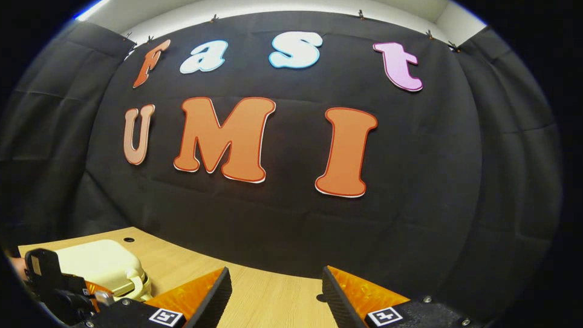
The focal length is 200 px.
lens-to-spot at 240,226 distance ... 0.61 m
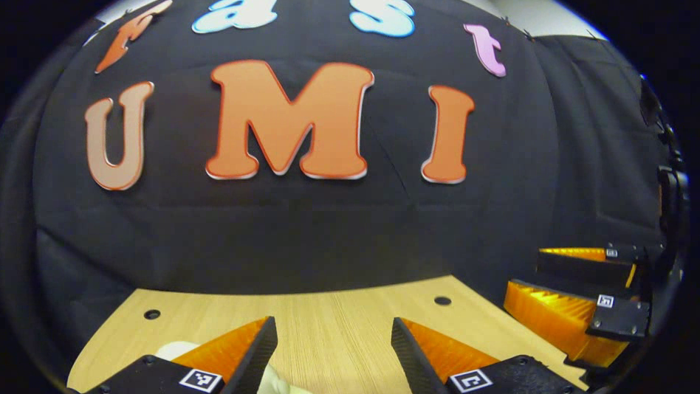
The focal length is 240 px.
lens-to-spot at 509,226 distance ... 0.80 m
